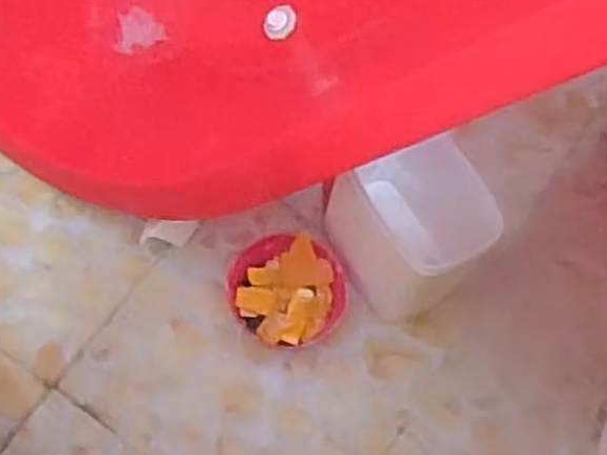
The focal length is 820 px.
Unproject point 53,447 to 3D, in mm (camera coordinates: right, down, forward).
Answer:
(-237, 209, 765)

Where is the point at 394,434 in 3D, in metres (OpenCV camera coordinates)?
(0.088, 0.202, 0.808)

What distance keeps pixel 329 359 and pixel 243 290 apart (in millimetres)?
110

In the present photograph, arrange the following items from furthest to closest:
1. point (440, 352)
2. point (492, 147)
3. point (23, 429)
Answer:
point (492, 147), point (440, 352), point (23, 429)

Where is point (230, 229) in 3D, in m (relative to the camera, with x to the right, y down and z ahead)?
(-0.080, 0.002, 0.885)

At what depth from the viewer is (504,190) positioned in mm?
929

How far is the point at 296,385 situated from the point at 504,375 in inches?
8.36

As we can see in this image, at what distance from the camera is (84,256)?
0.85 meters

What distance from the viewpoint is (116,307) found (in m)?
0.83

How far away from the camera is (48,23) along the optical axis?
0.95 meters

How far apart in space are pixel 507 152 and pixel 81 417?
0.55 m

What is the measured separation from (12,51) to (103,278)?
302 millimetres

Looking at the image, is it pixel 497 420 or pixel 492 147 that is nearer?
pixel 497 420

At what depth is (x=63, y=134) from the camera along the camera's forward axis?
2.931ft

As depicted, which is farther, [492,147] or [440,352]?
[492,147]

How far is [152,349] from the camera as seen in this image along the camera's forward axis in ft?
2.67

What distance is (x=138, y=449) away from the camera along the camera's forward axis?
2.540ft

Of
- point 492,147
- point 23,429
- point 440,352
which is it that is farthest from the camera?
point 492,147

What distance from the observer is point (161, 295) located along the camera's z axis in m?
0.84

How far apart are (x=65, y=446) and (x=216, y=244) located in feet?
0.83

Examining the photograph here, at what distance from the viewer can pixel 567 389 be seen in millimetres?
838

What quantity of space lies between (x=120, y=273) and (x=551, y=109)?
1.752 feet
